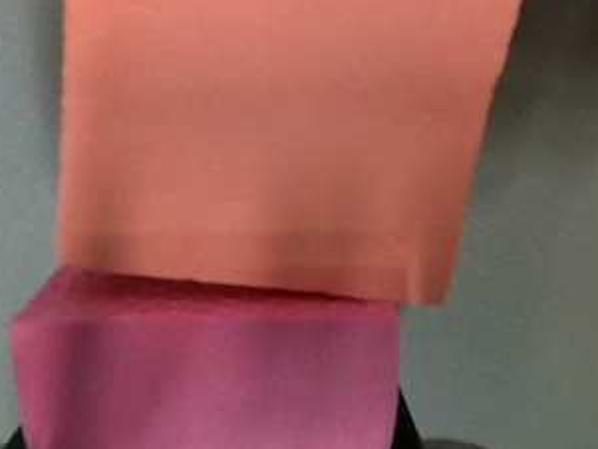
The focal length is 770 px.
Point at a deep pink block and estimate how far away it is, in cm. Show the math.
Location: (207, 426)
Edge pixels: (24, 428), (392, 428)
Span in the image = 392 − 24 = 368 px
Real span ≈ 5.7 cm
Distance from the camera = focal length × real span / span in the image = 770 × 5.7 / 368 = 11.9 cm
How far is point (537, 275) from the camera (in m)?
0.189
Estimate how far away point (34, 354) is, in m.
0.115
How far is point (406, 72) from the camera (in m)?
0.103
